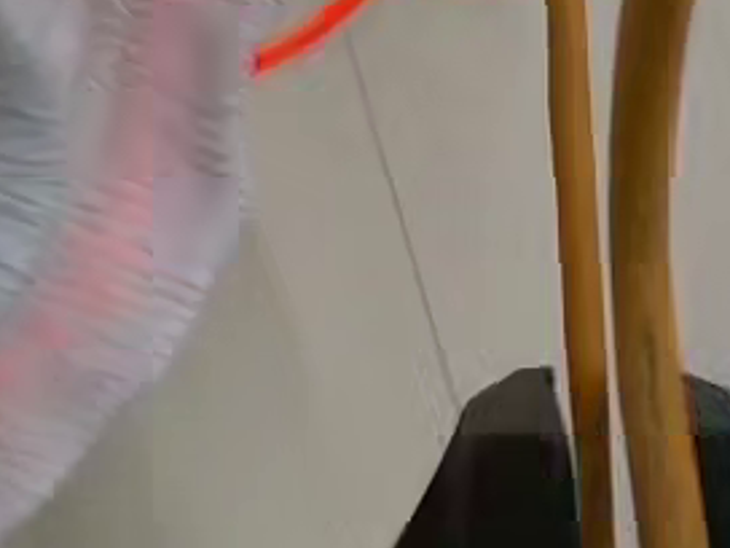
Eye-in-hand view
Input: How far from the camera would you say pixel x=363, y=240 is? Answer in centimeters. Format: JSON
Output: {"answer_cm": 27.7}
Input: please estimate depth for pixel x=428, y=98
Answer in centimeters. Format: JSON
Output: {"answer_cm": 31.3}
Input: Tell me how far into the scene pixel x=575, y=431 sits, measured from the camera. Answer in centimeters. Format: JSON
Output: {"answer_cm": 8.1}
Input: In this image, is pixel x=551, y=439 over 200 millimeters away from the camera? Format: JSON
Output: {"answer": false}
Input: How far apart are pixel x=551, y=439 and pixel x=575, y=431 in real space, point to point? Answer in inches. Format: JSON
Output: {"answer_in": 0.2}
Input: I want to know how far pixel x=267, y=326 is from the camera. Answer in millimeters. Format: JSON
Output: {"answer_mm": 241}
